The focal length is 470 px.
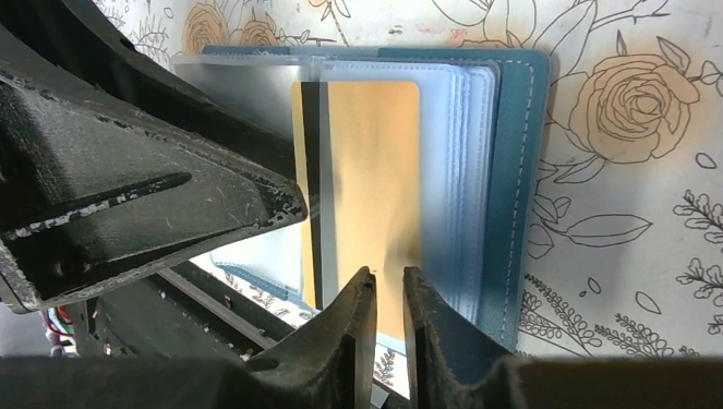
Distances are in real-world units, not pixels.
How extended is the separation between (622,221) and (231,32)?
17.4 centimetres

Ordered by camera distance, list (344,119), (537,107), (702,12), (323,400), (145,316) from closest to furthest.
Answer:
(323,400)
(702,12)
(537,107)
(344,119)
(145,316)

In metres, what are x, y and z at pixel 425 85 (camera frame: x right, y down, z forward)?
(0.018, -0.032, 0.128)

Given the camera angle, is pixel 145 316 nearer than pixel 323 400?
No

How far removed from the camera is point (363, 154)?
0.491 ft

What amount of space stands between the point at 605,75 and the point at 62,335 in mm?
513

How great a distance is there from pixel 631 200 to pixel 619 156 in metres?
0.01

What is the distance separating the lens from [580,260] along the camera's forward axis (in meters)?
0.12

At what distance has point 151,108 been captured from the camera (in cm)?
17.2

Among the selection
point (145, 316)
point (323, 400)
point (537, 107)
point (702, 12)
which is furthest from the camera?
point (145, 316)

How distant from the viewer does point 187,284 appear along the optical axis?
0.936 feet

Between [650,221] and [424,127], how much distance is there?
0.06 meters

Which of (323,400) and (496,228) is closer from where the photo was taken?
(323,400)

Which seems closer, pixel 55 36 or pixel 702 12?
pixel 702 12

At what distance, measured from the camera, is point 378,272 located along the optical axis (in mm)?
156

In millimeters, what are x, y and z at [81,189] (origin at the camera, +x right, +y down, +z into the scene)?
(-81, -4, 142)

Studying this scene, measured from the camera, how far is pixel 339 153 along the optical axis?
156 millimetres

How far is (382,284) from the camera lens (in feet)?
0.51

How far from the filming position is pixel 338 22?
6.62 inches

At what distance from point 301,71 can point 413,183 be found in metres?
0.06

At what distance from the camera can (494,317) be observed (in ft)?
0.44

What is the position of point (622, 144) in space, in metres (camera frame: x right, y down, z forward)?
(0.064, -0.015, 0.112)

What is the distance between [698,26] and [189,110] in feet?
0.50
